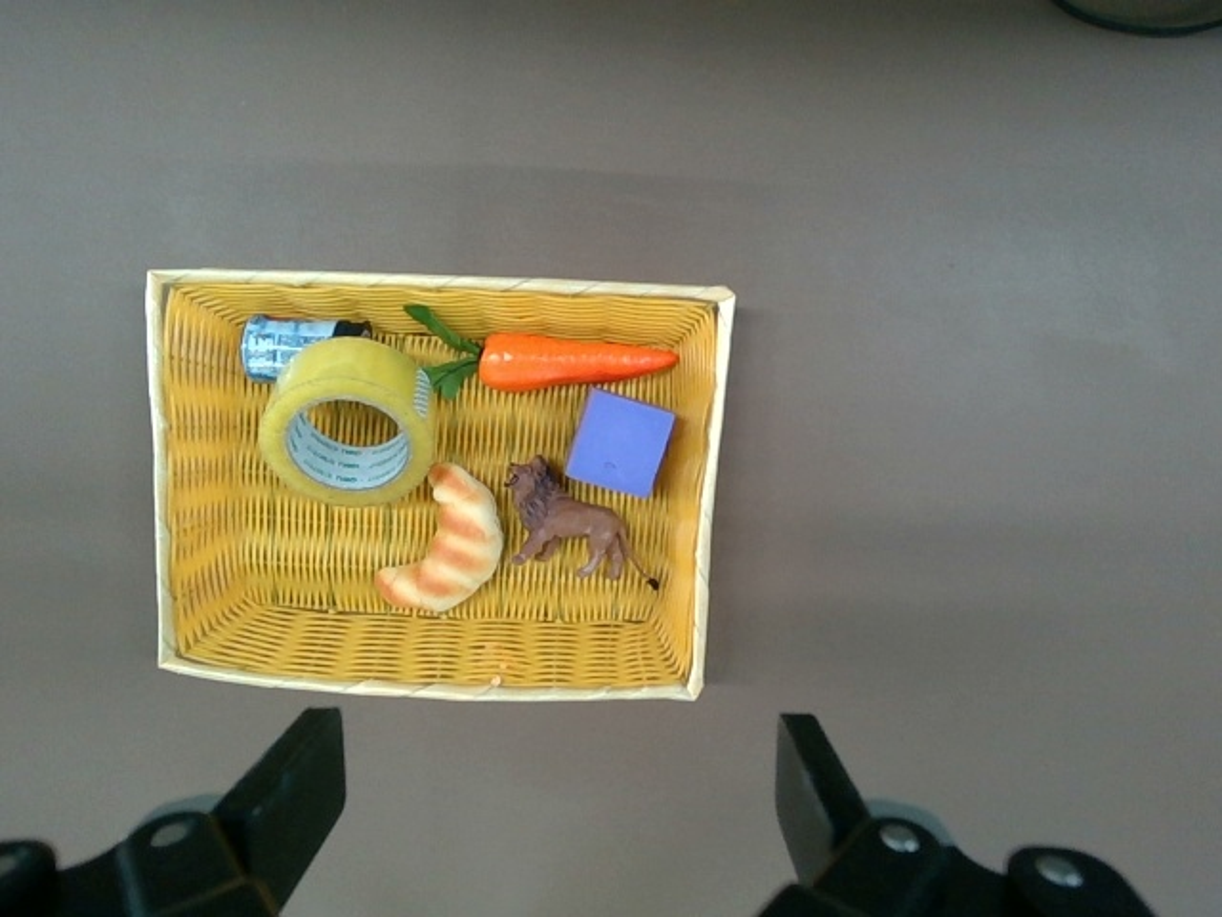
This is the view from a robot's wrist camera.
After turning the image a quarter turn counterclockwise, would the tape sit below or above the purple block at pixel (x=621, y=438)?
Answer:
Below
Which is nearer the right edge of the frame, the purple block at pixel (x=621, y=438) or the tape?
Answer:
The purple block
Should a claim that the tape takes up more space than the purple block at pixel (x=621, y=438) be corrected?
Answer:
No
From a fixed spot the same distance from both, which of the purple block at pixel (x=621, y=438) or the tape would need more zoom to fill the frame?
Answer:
The purple block
